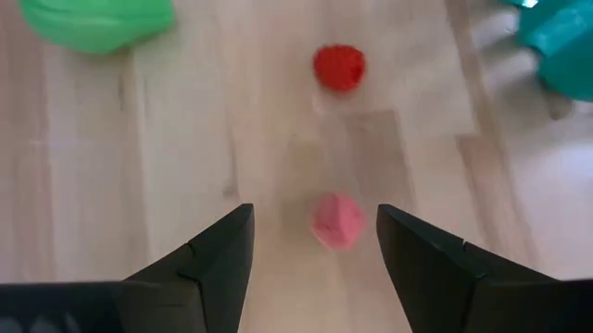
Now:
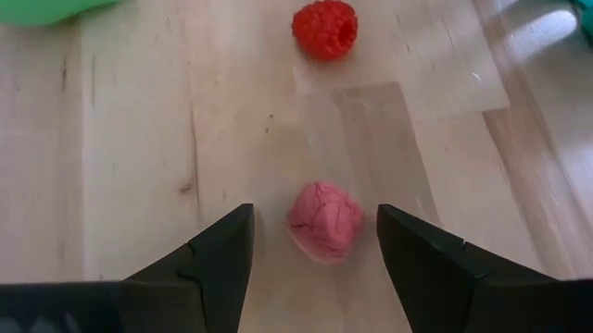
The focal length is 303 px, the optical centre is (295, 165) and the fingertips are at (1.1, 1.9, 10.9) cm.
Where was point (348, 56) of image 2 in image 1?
[357, 88]
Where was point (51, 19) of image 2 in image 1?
[109, 47]
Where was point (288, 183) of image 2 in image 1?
[308, 190]
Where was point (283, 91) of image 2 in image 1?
[305, 114]
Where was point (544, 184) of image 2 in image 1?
[497, 192]
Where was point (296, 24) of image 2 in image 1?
[318, 61]
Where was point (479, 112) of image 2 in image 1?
[453, 135]
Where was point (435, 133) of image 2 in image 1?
[420, 151]
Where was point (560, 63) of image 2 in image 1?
[519, 99]
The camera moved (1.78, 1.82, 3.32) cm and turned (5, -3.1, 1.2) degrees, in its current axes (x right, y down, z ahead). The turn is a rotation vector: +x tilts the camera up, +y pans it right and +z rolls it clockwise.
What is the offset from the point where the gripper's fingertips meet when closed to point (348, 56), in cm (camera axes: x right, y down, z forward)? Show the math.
In image 1: (357, 88)
Lens distortion: small
Corrected for the turn = (357, 88) rotated by (-5, 3.1, -1.2) degrees = (372, 113)
Parallax in y = 113 - 56 = 57 px
Pixels from centre = 113 - 165 = -52 px
Depth = (focal length * move down - pixels from centre * move ahead) / parallax = (303 * 1.82 - (-52) * 3.32) / 57 = (551.46 - (-172.64)) / 57 = 724.1 / 57 = 12.7 cm
Right of the camera = (x - centre x) * depth / focal length = (348 - 295) * 12.7 / 303 = 2.2 cm
Down from the camera = (y - centre y) * depth / focal length = (56 - 165) * 12.7 / 303 = -4.6 cm
Offset = (right, down, depth) - fingertips = (2.2, -4.6, 12.7) - (1.1, 1.9, 10.9) = (1.1, -6.5, 1.8) cm
Between the fingers? no
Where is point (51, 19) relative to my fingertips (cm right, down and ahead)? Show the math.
In image 1: (109, 47)
Lens distortion: small
Corrected for the turn = (109, 47) rotated by (-5, 3.1, -1.2) degrees = (134, 83)
Parallax in x = 134 - 51 = 83 px
Pixels from centre = 134 - 295 = -161 px
Depth = (focal length * move right - pixels from centre * move ahead) / parallax = (303 * 1.78 - (-161) * 3.32) / 83 = (539.34 - (-534.52)) / 83 = 1073.86 / 83 = 12.9 cm
Right of the camera: about -10.6 cm
Down from the camera: about -6.3 cm
Offset = (right, down, depth) - fingertips = (-10.6, -6.3, 12.9) - (1.1, 1.9, 10.9) = (-11.7, -8.2, 2.0) cm
Between the fingers? no
